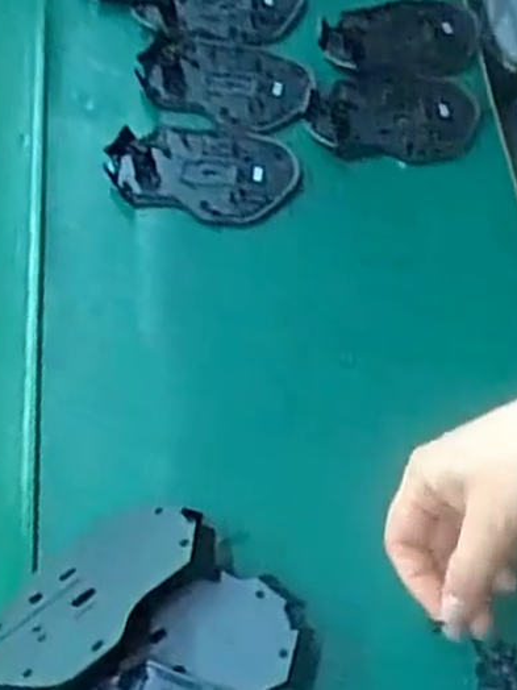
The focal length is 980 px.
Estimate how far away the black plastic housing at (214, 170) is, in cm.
62.3
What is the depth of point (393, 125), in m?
0.656
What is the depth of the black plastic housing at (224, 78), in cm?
66.6
